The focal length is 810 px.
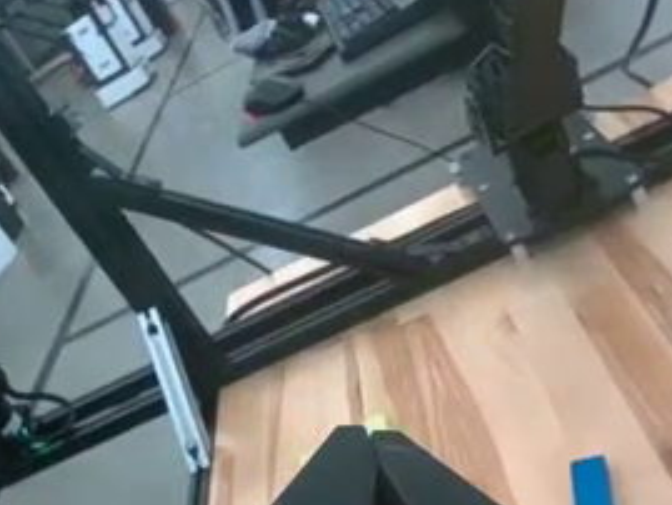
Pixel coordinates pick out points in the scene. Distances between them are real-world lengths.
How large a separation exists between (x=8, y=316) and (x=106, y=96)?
169.8cm

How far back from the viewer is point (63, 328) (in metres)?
3.468

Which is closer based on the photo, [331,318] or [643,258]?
[643,258]

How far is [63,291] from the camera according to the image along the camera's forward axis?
12.654ft

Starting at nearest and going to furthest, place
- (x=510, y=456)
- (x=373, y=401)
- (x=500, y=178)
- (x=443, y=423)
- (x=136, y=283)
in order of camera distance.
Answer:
(x=510, y=456) < (x=443, y=423) < (x=373, y=401) < (x=136, y=283) < (x=500, y=178)

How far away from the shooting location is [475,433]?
563mm

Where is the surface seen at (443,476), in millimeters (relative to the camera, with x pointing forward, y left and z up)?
(88, -12, -25)

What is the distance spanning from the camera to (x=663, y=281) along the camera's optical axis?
1.986 ft

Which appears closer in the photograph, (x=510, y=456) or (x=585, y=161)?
(x=510, y=456)

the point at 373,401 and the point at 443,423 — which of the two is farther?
the point at 373,401

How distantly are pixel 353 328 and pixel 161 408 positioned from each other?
210mm

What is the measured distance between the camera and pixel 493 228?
72.9cm

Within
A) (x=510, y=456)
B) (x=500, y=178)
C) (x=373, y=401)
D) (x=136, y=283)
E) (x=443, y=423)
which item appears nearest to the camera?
(x=510, y=456)

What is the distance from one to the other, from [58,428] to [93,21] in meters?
4.513

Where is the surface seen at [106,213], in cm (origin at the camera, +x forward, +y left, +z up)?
(68.7, 19.7, 3.2)

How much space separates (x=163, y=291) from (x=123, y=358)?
7.712 feet

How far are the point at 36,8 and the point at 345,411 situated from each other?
4733 mm

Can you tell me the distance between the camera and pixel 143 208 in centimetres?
68.8

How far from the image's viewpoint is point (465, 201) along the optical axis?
83.4 cm

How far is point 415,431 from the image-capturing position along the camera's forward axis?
59.4cm

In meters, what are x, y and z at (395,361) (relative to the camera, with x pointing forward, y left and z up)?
(0.677, -0.049, -0.092)

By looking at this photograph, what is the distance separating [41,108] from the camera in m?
0.648

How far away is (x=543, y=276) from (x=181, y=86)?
466.3 cm
